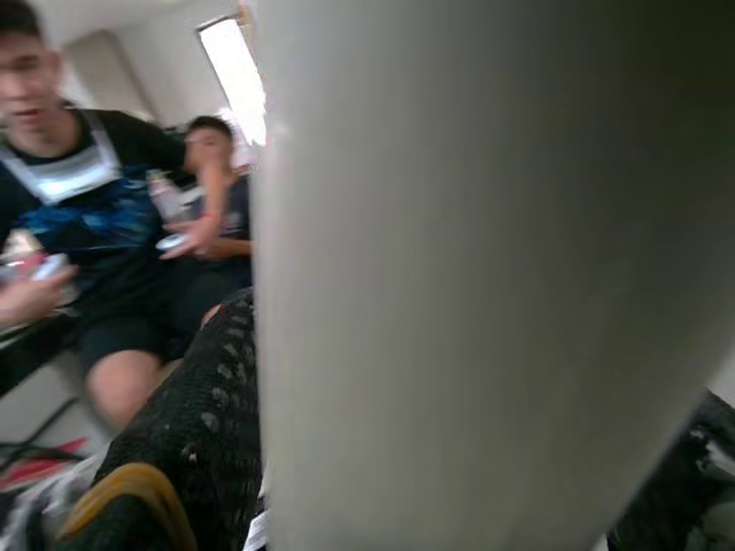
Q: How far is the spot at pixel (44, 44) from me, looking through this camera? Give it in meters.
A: Roughly 0.882m from the viewpoint.
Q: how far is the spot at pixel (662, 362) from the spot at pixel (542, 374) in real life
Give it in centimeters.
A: It's about 1.2cm.
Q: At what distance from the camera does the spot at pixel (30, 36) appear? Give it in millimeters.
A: Its depth is about 856mm.
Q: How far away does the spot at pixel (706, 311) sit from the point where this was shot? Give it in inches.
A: Estimated at 1.7in.
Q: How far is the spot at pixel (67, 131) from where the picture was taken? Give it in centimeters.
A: It's about 96.0cm away.
